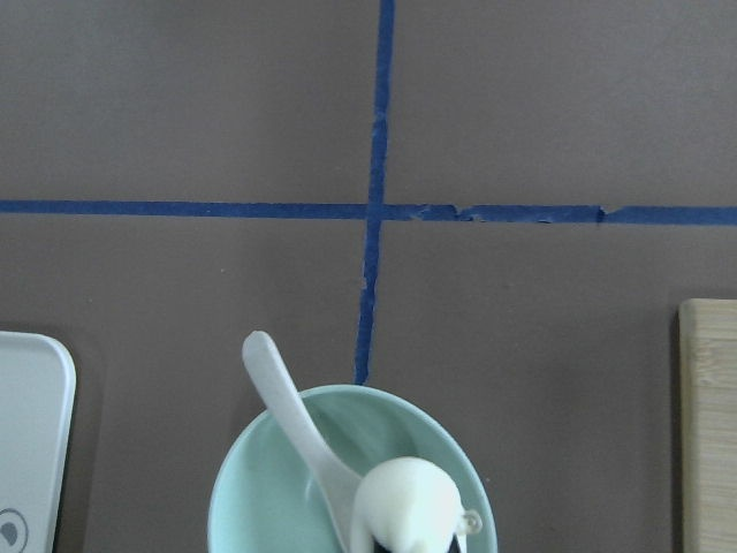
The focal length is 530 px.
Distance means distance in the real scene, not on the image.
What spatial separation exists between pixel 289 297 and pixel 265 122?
4.69 inches

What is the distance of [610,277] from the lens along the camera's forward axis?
285 mm

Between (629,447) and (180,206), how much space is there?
1.003 feet

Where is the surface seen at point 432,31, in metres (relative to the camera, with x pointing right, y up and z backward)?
(0.039, 0.152, -0.333)

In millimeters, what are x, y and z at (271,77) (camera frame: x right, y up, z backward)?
(-66, 132, -358)

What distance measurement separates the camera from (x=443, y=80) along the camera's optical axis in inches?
12.85

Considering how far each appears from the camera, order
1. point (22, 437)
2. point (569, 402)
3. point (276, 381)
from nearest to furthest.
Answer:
point (276, 381)
point (569, 402)
point (22, 437)

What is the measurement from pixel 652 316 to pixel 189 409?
274 mm

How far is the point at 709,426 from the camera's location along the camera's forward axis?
0.812ft

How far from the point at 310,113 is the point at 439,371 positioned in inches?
7.21

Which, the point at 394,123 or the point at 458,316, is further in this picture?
the point at 394,123

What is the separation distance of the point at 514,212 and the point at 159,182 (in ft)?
0.780

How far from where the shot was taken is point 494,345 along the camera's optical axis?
29.5 centimetres

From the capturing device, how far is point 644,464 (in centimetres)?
26.6

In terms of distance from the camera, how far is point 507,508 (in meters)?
0.280

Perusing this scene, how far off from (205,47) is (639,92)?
0.932 feet

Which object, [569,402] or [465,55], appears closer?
[569,402]

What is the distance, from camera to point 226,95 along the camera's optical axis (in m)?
0.365

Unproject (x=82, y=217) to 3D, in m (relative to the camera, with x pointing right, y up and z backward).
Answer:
(-0.205, 0.041, -0.380)

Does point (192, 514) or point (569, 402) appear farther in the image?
point (192, 514)

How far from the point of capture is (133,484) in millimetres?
337

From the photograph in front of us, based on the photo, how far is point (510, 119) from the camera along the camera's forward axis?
0.312 meters

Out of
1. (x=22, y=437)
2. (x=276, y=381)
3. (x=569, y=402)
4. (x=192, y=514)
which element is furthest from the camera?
(x=22, y=437)
